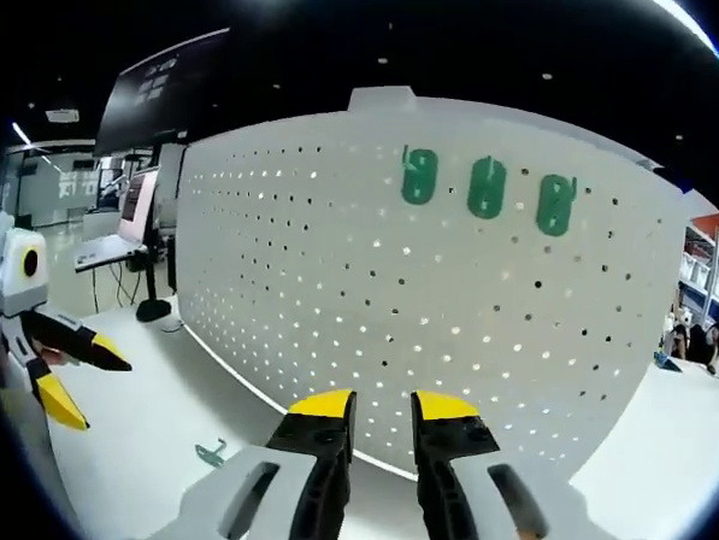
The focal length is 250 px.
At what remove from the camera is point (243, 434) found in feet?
0.816

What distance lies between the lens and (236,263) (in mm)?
304

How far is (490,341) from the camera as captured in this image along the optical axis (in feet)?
0.553

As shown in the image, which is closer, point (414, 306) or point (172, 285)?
point (414, 306)

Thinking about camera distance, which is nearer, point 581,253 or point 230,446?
point 581,253

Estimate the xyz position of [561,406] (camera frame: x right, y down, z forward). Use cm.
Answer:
(16.7, 11.6, 13.9)

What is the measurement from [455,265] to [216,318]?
35.9 cm

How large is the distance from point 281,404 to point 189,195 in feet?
1.243

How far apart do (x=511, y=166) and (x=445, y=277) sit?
3.81 inches

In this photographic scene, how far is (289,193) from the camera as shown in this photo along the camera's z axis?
0.245 metres

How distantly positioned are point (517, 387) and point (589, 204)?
0.499 ft

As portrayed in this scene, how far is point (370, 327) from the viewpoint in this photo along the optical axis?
0.218 metres

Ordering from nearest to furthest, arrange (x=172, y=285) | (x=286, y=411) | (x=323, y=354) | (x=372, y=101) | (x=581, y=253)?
1. (x=581, y=253)
2. (x=323, y=354)
3. (x=286, y=411)
4. (x=172, y=285)
5. (x=372, y=101)

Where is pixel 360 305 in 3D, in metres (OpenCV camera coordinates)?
(0.001, 0.031, 0.219)

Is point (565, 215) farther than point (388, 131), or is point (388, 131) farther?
point (388, 131)

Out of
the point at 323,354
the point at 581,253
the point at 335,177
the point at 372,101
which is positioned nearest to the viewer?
the point at 581,253

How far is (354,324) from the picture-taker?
0.739 feet

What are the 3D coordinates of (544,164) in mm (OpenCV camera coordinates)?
(129, -76, 133)

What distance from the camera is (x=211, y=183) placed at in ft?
1.067

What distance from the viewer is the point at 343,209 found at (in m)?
0.216

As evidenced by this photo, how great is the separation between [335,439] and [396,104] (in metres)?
3.046

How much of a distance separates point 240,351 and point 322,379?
154mm

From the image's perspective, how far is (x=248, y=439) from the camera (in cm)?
24.3
